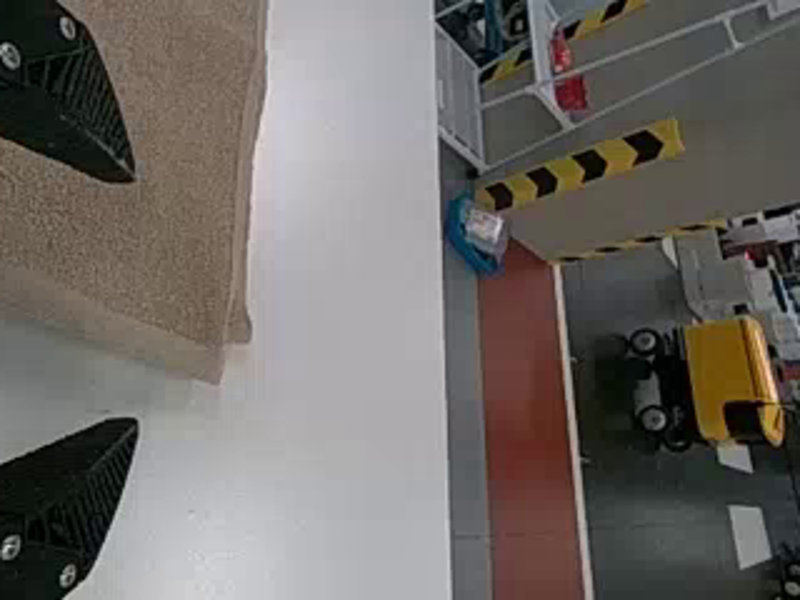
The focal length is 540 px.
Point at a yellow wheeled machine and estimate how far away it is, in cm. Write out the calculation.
Pixel: (708, 393)
Edges: (703, 323), (712, 443)
Size in pixels = sqrt((712 - 703)^2 + (443 - 323)^2) = 120 px
Actual size: about 74.6 cm
Distance from the camera = focal length * actual size / size in pixels = 540 * 74.6 / 120 = 335.7 cm
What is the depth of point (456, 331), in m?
2.087
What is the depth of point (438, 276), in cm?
46.2
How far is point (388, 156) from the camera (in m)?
0.443
